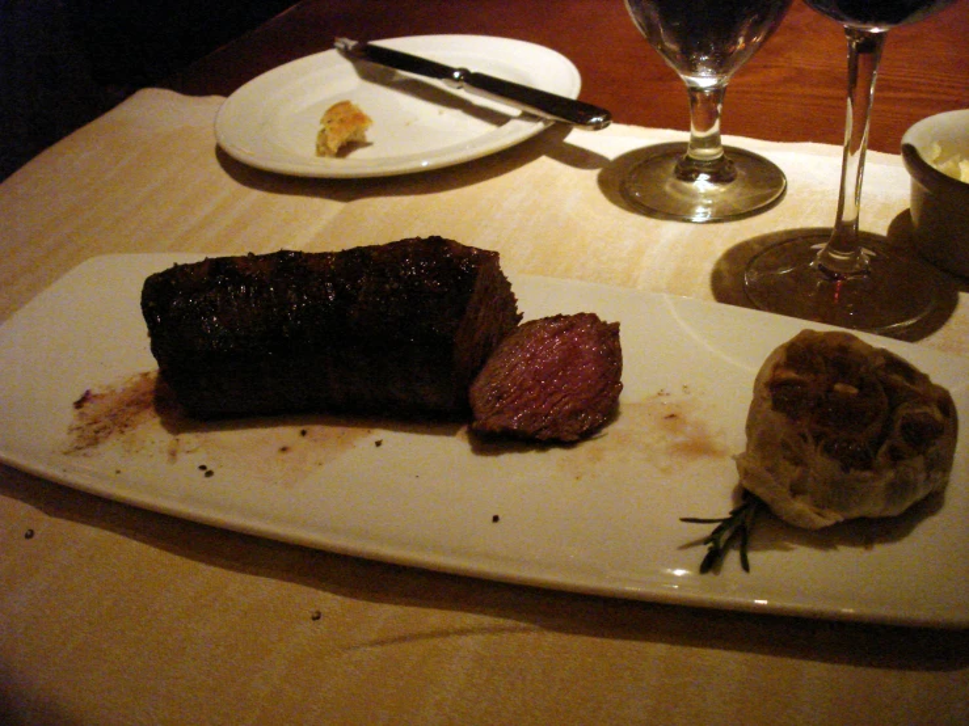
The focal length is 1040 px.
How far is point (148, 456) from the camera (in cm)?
32.2
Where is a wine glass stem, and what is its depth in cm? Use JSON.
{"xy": [854, 153], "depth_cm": 35.1}
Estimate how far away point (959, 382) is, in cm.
29.4
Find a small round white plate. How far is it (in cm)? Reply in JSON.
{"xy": [391, 106], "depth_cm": 52.8}
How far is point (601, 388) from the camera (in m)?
0.314
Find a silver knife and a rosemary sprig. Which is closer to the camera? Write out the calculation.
Silver knife: at (484, 85), depth ~ 50.1 cm
Rosemary sprig: at (729, 532), depth ~ 26.8 cm
Depths: 26.8 < 50.1
Closer to the camera: rosemary sprig
